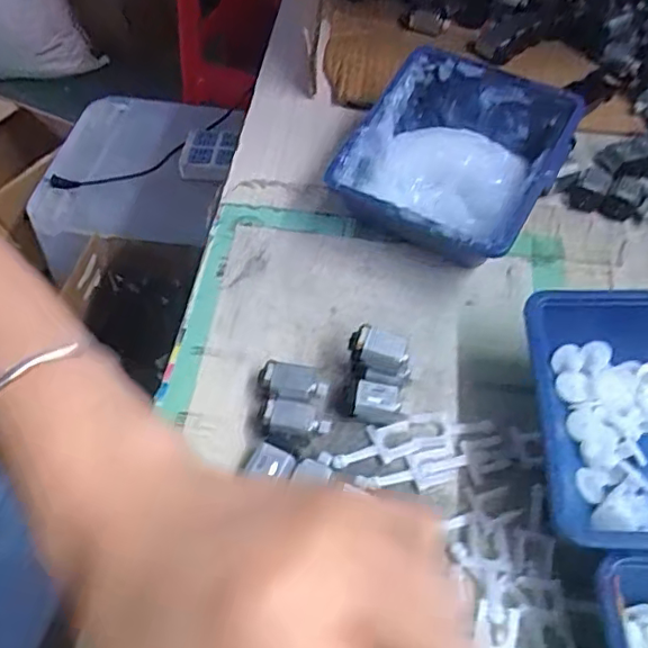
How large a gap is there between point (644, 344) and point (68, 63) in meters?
1.681

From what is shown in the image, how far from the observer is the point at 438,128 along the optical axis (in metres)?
0.397

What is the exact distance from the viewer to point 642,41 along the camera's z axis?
0.482m

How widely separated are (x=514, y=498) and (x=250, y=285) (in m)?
0.180

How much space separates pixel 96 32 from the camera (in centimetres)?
160.5

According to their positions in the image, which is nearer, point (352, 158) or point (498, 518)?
point (498, 518)

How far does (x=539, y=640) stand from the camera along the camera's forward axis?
252 mm

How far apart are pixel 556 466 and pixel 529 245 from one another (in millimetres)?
146

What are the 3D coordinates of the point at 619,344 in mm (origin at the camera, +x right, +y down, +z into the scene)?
(145, 10, 310)

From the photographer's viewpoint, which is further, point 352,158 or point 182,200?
point 182,200

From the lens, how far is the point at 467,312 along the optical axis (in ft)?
1.164

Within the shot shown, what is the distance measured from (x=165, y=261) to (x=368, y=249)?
1.475 ft

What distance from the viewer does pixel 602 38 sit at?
1.571 ft

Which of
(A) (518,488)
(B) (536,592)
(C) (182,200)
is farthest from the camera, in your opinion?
(C) (182,200)

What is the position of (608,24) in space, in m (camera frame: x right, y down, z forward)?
(0.213, -0.225, 0.475)

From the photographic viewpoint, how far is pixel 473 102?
40.1 cm

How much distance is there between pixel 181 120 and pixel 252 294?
2.611ft

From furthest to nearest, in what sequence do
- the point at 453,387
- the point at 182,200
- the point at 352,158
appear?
1. the point at 182,200
2. the point at 352,158
3. the point at 453,387

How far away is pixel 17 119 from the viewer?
1.301 meters

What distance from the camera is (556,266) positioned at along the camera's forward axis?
37.5 centimetres

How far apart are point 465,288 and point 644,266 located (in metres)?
0.116

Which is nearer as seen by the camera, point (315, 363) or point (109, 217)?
point (315, 363)

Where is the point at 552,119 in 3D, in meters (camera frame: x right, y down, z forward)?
(0.138, -0.123, 0.383)
